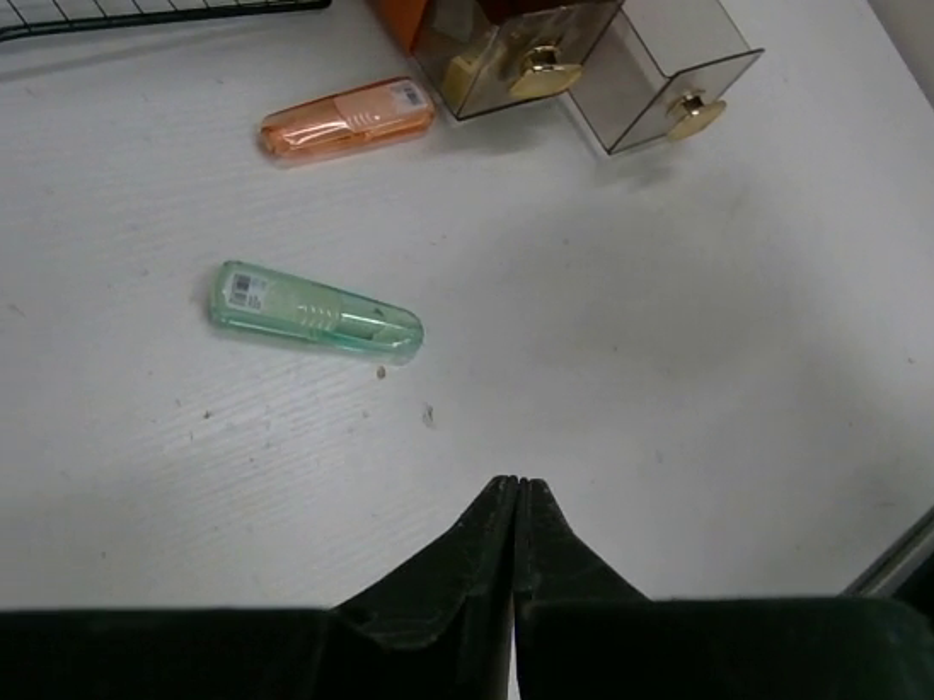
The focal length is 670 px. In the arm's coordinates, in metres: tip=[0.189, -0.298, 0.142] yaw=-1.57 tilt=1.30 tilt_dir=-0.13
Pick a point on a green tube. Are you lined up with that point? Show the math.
Green tube: pixel (256, 298)
Where the gripper would land if lowered vertically: (379, 575)
Gap right in the image ≈ -0.061 m
Gap up in the image ≈ 0.100 m
Image right, in the arm's axes = (cos(yaw), sin(yaw)) = (cos(-1.57), sin(-1.57)) = (0.001, -1.000)
Image up, in the arm's axes = (-sin(yaw), cos(yaw)) = (1.000, 0.001)
Move = gap right · image right + gap up · image up = -0.061 · (0.001, -1.000) + 0.100 · (1.000, 0.001) = (0.100, 0.061) m
Target = tip + move = (0.189, -0.298) + (0.100, 0.061) = (0.289, -0.237) m
Length of the move = √(0.100² + 0.061²) = 0.117 m
Lined up (within 0.02 m)? 0.117 ≥ 0.02, so no
